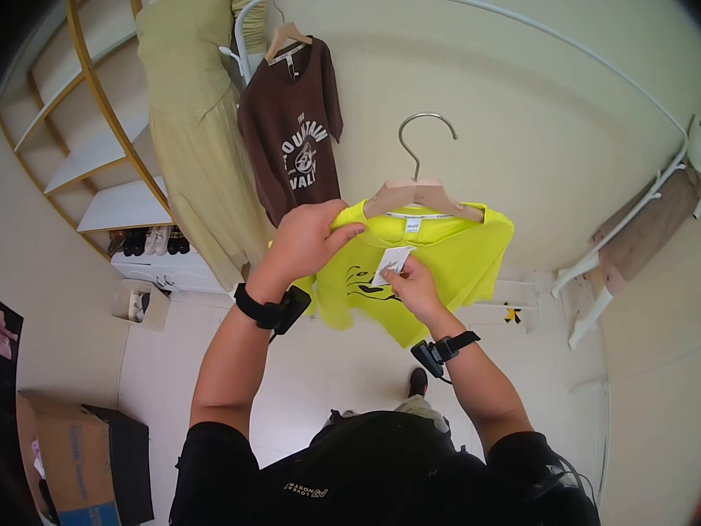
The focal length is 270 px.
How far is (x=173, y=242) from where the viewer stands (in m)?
1.267

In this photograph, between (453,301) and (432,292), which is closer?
(432,292)

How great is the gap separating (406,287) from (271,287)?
215mm

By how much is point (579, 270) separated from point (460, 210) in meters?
1.693

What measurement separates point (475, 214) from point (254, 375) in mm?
366

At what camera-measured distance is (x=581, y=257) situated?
1255 mm

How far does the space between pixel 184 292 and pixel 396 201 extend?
172.9 cm

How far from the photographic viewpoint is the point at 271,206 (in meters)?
0.608

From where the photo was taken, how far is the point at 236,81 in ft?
1.925

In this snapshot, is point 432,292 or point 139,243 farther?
point 139,243

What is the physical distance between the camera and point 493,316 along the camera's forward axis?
146.6 centimetres

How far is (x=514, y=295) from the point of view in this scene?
1.480m

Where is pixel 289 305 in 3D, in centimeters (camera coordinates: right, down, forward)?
(-8.2, 5.6, 35.2)

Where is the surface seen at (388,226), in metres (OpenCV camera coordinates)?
(0.052, -0.050, 0.367)

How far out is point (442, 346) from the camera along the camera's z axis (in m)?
0.401

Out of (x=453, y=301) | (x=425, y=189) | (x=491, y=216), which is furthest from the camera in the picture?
(x=453, y=301)

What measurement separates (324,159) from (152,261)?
1.176m

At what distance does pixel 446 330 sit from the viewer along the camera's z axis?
393 millimetres

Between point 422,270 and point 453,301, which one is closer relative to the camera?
point 422,270

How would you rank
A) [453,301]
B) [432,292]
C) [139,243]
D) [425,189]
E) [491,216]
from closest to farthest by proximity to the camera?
[425,189]
[491,216]
[432,292]
[453,301]
[139,243]

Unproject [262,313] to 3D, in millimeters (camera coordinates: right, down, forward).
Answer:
(-107, 61, 312)

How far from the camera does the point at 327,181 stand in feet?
2.862

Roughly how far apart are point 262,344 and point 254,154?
39.1 centimetres
